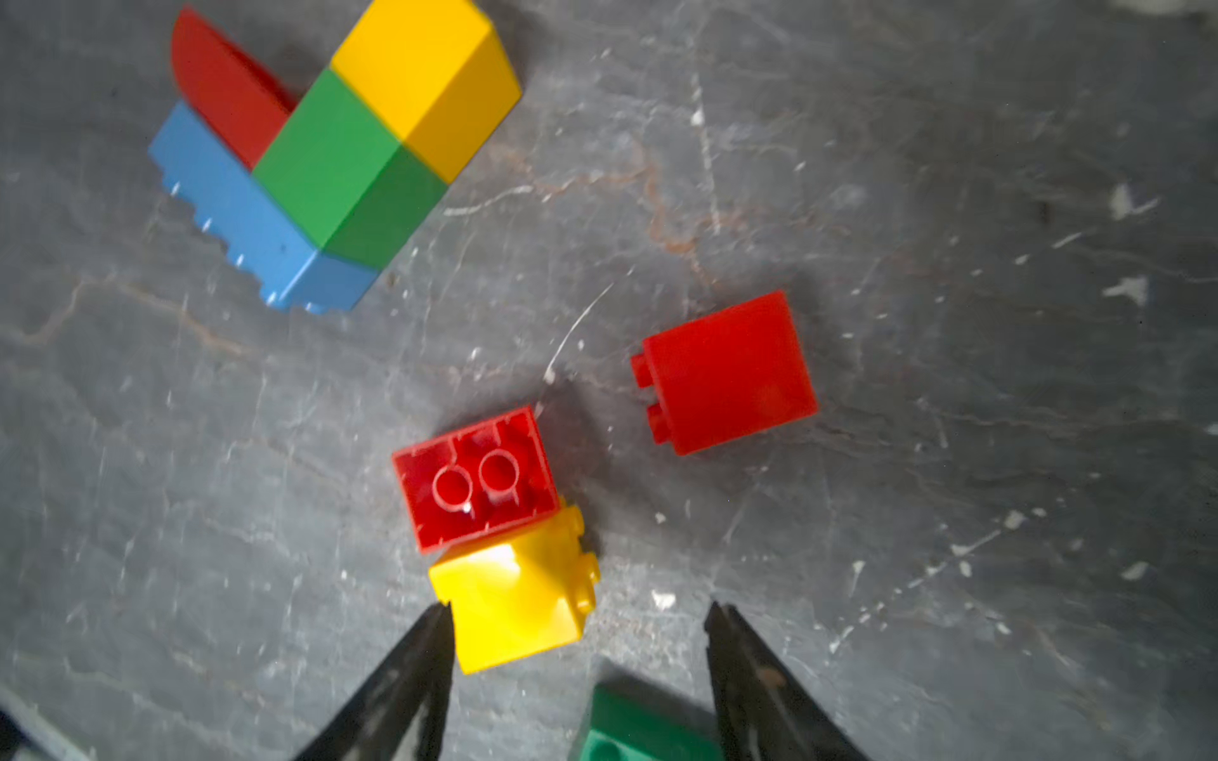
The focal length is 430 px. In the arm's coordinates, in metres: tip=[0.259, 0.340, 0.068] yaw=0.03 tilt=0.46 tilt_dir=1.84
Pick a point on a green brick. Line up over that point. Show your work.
Green brick: at (344, 178)
Going straight down, the gripper lands at: (608, 532)
Gap right in the image ≈ -0.074 m
Gap up in the image ≈ 0.104 m
Image right, in the arm's axes = (cos(yaw), sin(yaw)) = (cos(0.03), sin(0.03)) = (1.000, 0.030)
Image up, in the arm's axes = (-sin(yaw), cos(yaw)) = (-0.030, 1.000)
Move = gap right · image right + gap up · image up = -0.074 · (1.000, 0.030) + 0.104 · (-0.030, 1.000) = (-0.077, 0.102) m
Goal = tip + move = (0.259, 0.340) + (-0.077, 0.102) = (0.182, 0.442) m
Length of the move = √((-0.077)² + 0.102²) = 0.128 m
Lined up before the move (within 0.02 m)? 0.128 ≥ 0.02, so no
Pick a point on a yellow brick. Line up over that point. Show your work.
Yellow brick: at (517, 579)
Going straight down, the gripper lands at: (608, 532)
Gap right in the image ≈ -0.024 m
Gap up in the image ≈ -0.004 m
Image right, in the arm's axes = (cos(yaw), sin(yaw)) = (cos(0.03), sin(0.03)) = (1.000, 0.030)
Image up, in the arm's axes = (-sin(yaw), cos(yaw)) = (-0.030, 1.000)
Move = gap right · image right + gap up · image up = -0.024 · (1.000, 0.030) + (-0.004) · (-0.030, 1.000) = (-0.024, -0.005) m
Goal = tip + move = (0.259, 0.340) + (-0.024, -0.005) = (0.235, 0.335) m
Length of the move = √((-0.024)² + (-0.005)²) = 0.025 m
Lined up before the move (within 0.02 m)? 0.025 ≥ 0.02, so no
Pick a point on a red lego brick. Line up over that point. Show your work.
Red lego brick: at (725, 368)
Going straight down, the gripper lands at: (608, 532)
Gap right in the image ≈ 0.034 m
Gap up in the image ≈ 0.053 m
Image right, in the arm's axes = (cos(yaw), sin(yaw)) = (cos(0.03), sin(0.03)) = (1.000, 0.030)
Image up, in the arm's axes = (-sin(yaw), cos(yaw)) = (-0.030, 1.000)
Move = gap right · image right + gap up · image up = 0.034 · (1.000, 0.030) + 0.053 · (-0.030, 1.000) = (0.032, 0.054) m
Goal = tip + move = (0.259, 0.340) + (0.032, 0.054) = (0.291, 0.394) m
Length of the move = √(0.032² + 0.054²) = 0.063 m
Lined up before the move (within 0.02 m)? 0.063 ≥ 0.02, so no
